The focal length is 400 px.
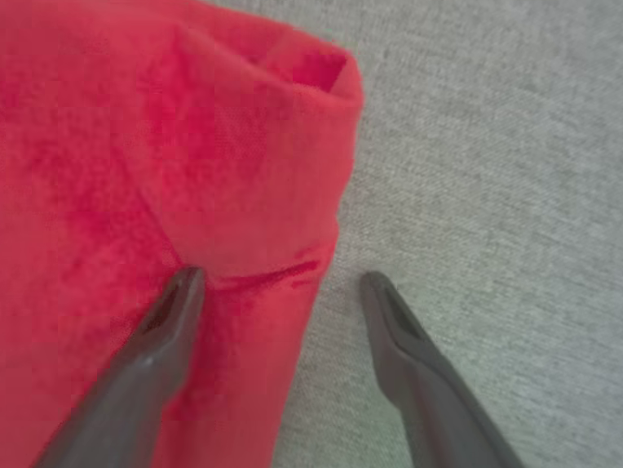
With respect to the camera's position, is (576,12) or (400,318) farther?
(576,12)

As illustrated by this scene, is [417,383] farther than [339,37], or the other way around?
[339,37]

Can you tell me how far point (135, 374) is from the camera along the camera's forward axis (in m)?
0.071

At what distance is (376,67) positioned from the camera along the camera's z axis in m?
0.107

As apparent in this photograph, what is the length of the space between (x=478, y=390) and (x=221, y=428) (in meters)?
0.067

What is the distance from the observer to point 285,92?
0.321ft

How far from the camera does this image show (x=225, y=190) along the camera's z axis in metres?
0.103

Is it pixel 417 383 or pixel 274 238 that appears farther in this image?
pixel 274 238

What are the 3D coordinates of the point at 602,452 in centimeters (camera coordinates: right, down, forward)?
(7.4, 5.6, 10.7)

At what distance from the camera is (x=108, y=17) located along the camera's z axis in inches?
4.04

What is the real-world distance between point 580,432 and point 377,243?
2.77 inches

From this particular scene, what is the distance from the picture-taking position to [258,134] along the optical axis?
0.335 feet

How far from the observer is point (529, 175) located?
0.355 feet

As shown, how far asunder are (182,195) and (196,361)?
44mm

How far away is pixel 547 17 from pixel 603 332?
0.272ft

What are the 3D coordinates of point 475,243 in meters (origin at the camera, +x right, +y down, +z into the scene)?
(0.041, 0.003, 0.107)

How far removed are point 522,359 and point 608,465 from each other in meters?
0.036

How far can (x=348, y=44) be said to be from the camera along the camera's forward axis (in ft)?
0.351

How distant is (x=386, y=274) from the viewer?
10.5cm

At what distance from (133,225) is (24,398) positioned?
0.058m

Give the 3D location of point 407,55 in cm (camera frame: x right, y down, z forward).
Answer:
(2.5, -4.6, 10.8)
